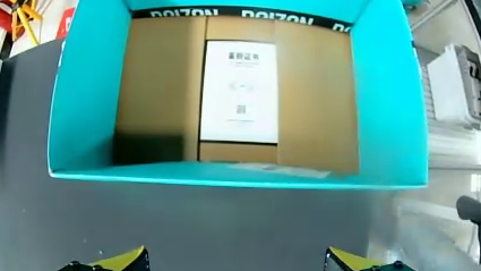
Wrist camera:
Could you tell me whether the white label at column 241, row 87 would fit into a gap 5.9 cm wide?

Nope

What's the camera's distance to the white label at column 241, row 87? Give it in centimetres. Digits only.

34

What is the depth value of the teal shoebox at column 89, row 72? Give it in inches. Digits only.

10

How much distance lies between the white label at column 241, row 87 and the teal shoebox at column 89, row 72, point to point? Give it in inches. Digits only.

9

